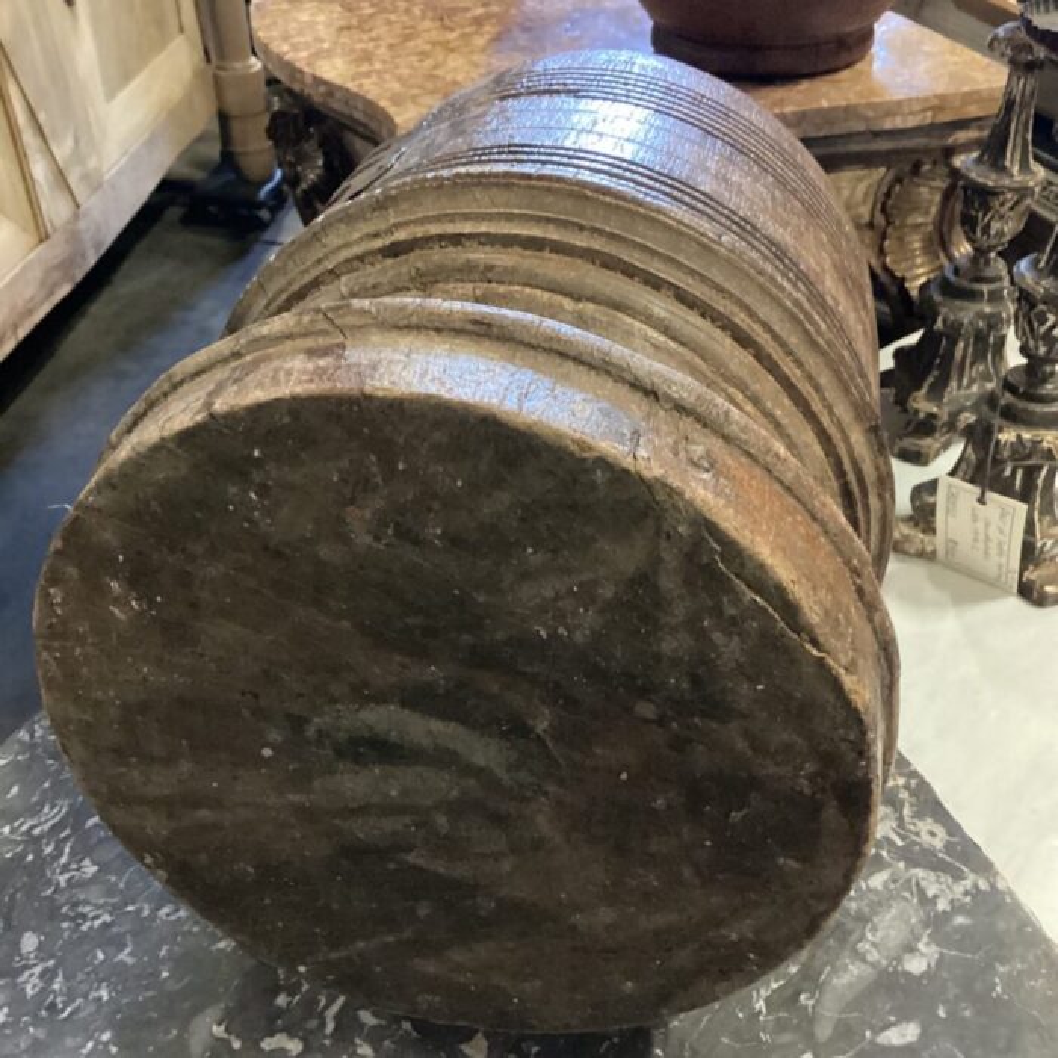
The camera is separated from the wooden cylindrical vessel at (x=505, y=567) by 91.4 cm.
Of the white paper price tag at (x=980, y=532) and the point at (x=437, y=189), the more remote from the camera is the white paper price tag at (x=980, y=532).
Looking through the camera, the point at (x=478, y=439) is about 89.1 cm away.
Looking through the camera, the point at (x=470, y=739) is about 96.0 cm away.
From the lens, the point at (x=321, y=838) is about 99.9 cm away.
